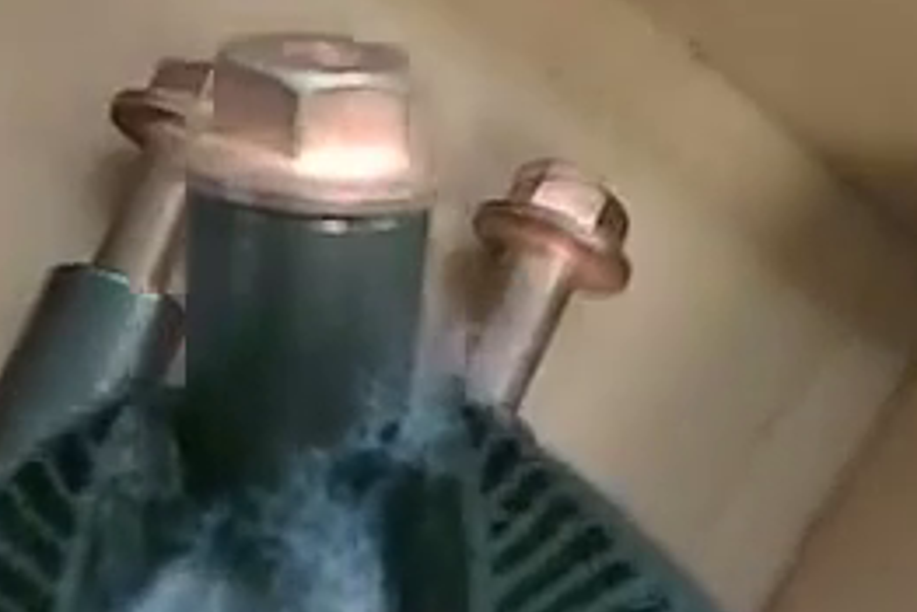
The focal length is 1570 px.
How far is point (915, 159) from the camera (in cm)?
20.5
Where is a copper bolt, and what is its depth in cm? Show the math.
Pixel: (558, 229)
Edge pixels: (495, 284), (618, 290)
Size in pixels = √((618 - 495)² + (290 - 284)²) = 123 px
Actual size ≈ 1.6 cm
Distance = focal length · actual size / size in pixels = 1570 · 1.6 / 123 = 20.4 cm
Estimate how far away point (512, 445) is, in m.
0.117
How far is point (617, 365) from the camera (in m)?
0.206
